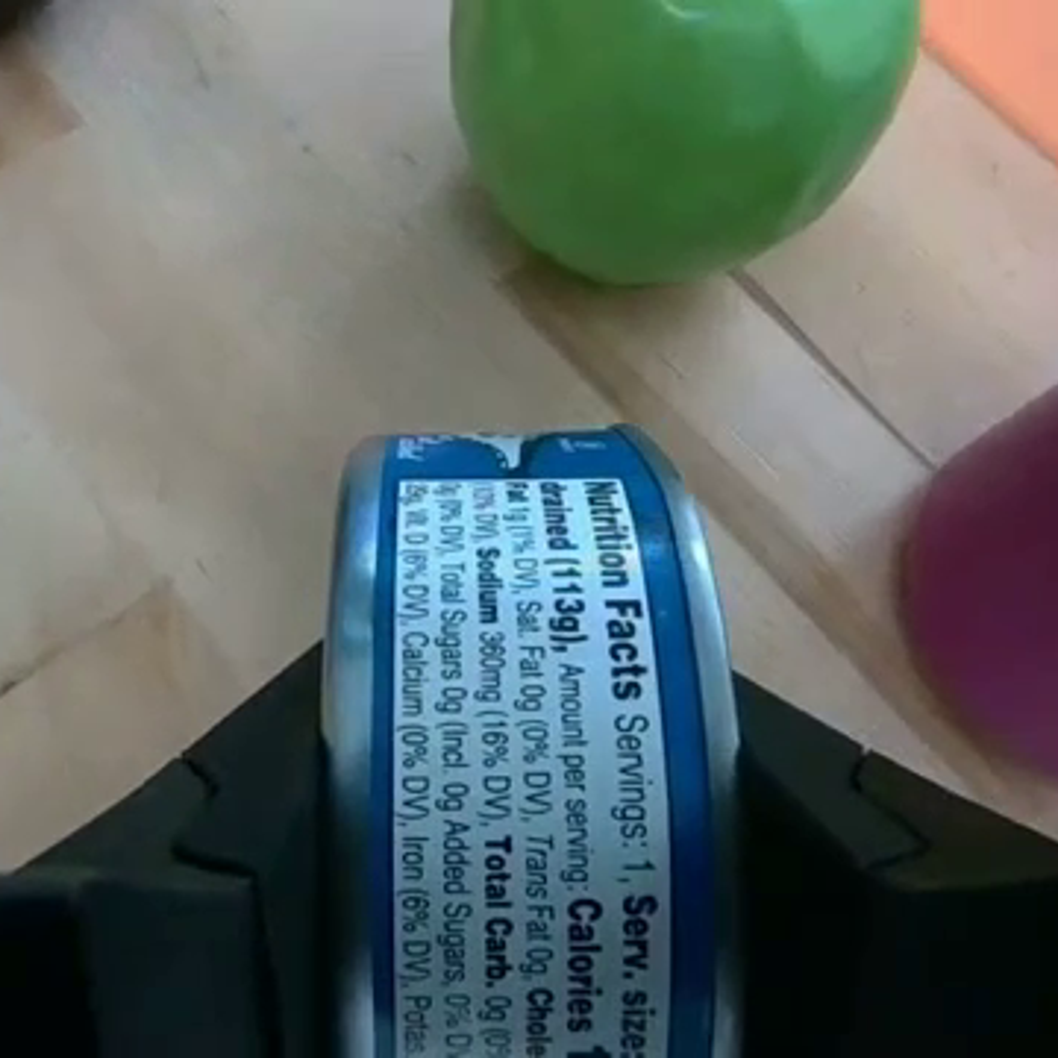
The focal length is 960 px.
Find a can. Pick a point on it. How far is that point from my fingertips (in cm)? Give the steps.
Where the fingertips would meet: pixel (514, 683), depth ≈ 10.9 cm
Can: pixel (527, 686), depth ≈ 7.7 cm
Forward = object depth - fingertip depth = 7.7 - 10.9 = -3.2 cm
Right of the fingertips ≈ -0.2 cm
Down from the fingertips ≈ -0.5 cm
Straight-line distance = √(forward² + right² + down²) = √((-3.2)² + (-0.2)² + (-0.5)²) = 3.2 cm
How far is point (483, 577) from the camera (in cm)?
8.3
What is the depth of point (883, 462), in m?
0.192
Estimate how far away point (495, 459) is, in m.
0.096
